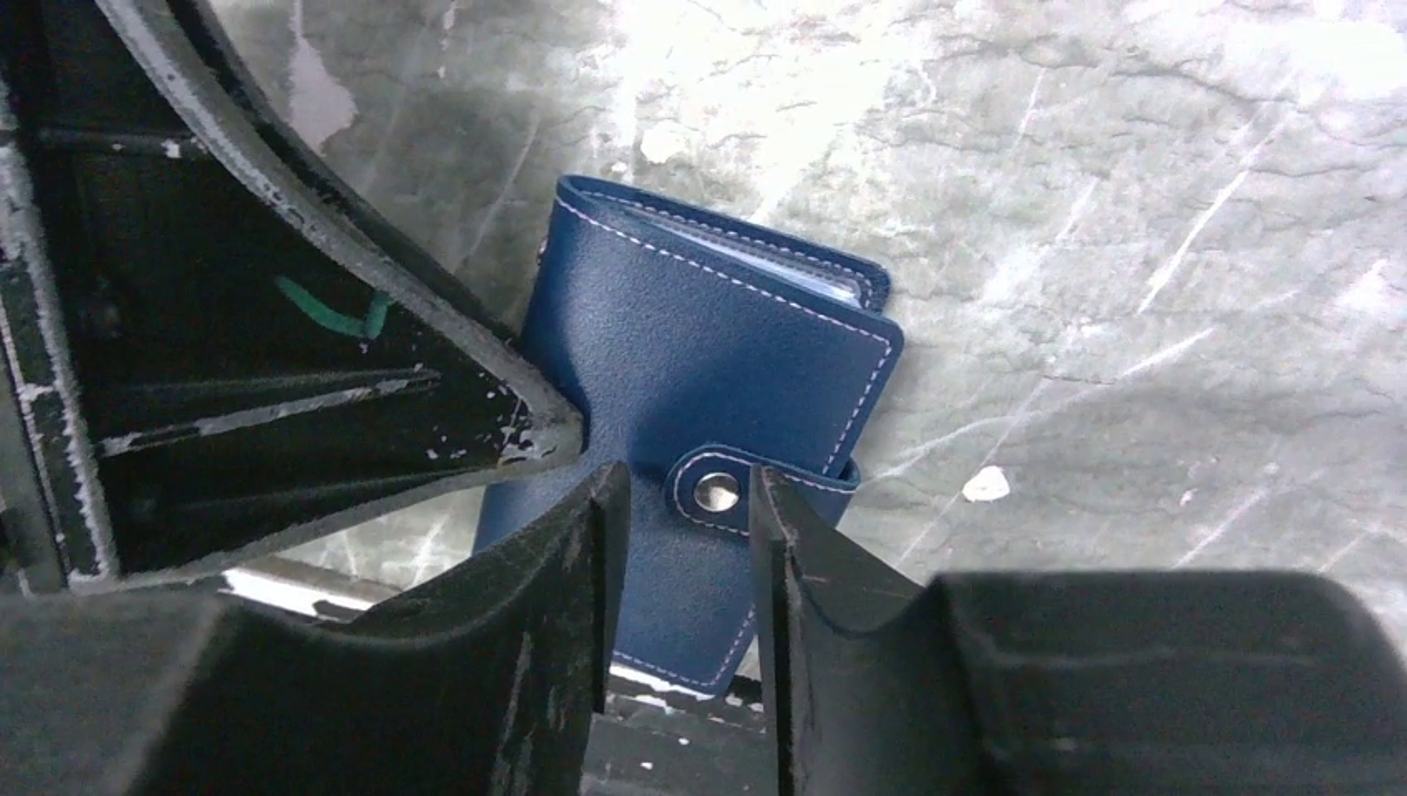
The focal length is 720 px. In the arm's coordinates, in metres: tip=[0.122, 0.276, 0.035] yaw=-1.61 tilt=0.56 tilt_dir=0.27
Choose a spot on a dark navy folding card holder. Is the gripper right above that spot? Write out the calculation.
Dark navy folding card holder: pixel (710, 335)
Where the gripper would land: (694, 473)
Offset right in the image ~ 0.004 m
Offset up in the image ~ 0.030 m
Image right, in the arm's axes = (cos(yaw), sin(yaw)) = (cos(-1.61), sin(-1.61)) = (-0.039, -0.999)
Image up, in the arm's axes = (-sin(yaw), cos(yaw)) = (0.999, -0.039)
Move = offset right * image right + offset up * image up = 0.004 * (-0.039, -0.999) + 0.030 * (0.999, -0.039) = (0.030, -0.005) m
Target = tip + move = (0.122, 0.276) + (0.030, -0.005) = (0.152, 0.271) m
Distance to move = sqrt(0.030**2 + (-0.005)**2) = 0.030 m
Lined up (within 0.02 m)? 0.030 >= 0.02, so no
